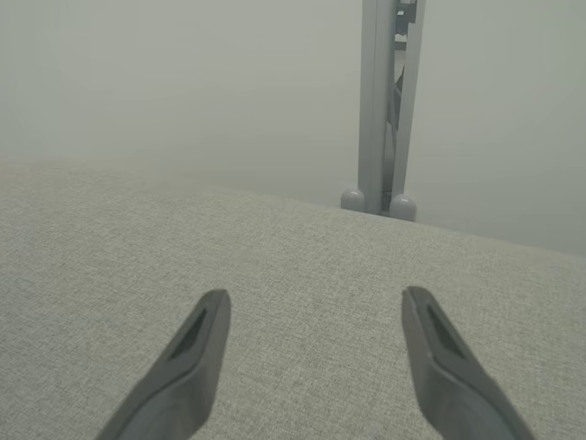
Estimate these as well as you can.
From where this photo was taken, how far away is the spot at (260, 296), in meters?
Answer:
Somewhere near 0.261 meters.
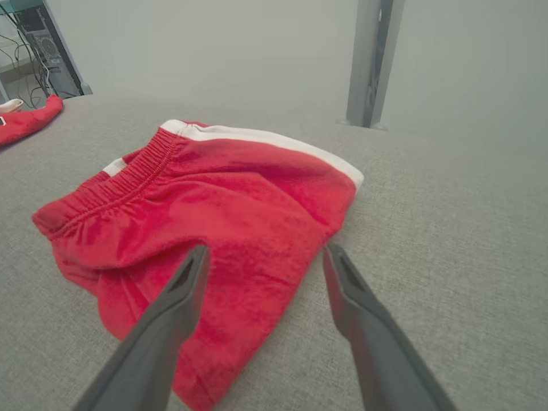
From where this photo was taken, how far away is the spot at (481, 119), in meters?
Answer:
Somewhere near 0.522 meters.
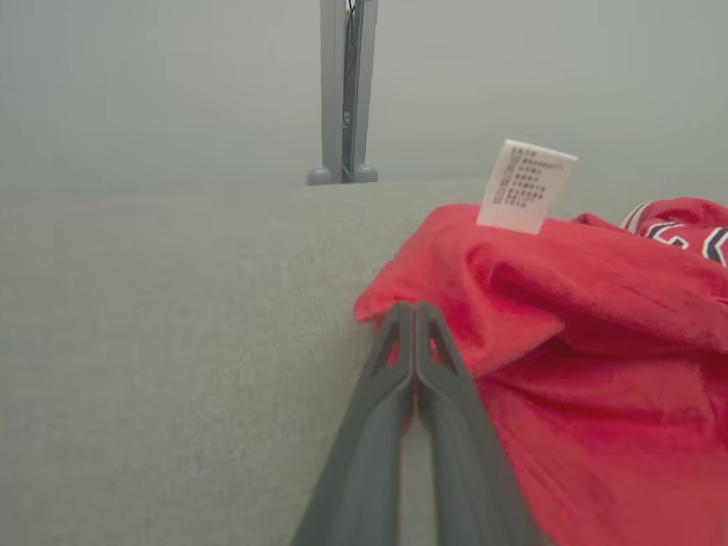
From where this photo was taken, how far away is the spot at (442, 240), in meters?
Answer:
Somewhere near 0.135 meters.
